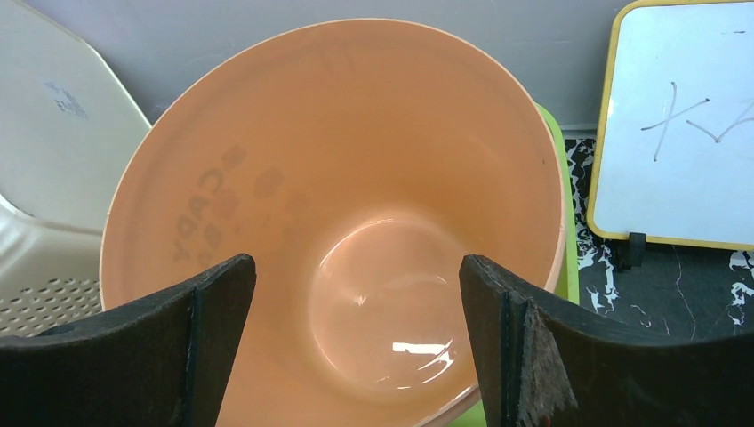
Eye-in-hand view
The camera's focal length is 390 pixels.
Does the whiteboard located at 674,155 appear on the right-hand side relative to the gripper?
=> yes
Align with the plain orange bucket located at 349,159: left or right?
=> left
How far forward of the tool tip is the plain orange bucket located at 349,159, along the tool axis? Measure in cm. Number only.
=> 18.1
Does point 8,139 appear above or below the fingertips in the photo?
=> above
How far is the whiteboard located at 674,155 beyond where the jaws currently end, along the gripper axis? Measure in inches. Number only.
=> 6.9
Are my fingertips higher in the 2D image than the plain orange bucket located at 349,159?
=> no
